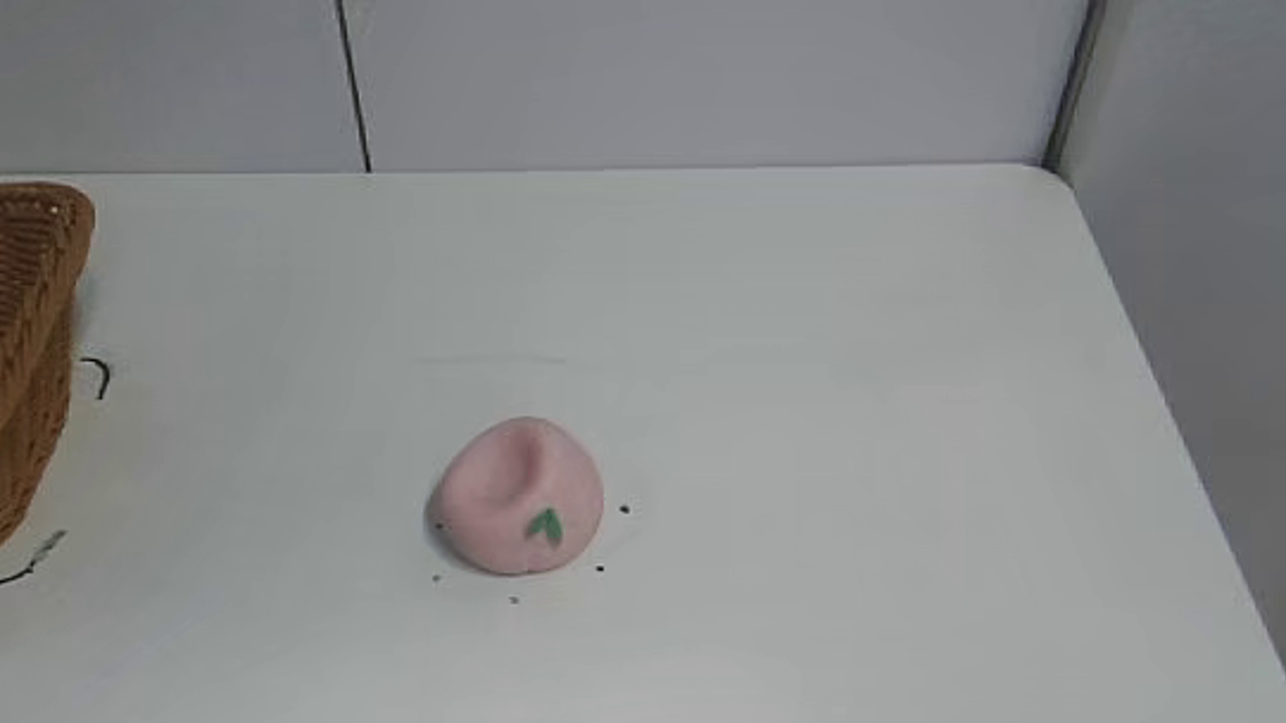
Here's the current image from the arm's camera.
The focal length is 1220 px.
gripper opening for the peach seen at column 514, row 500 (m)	0.067
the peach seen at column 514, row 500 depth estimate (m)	0.467
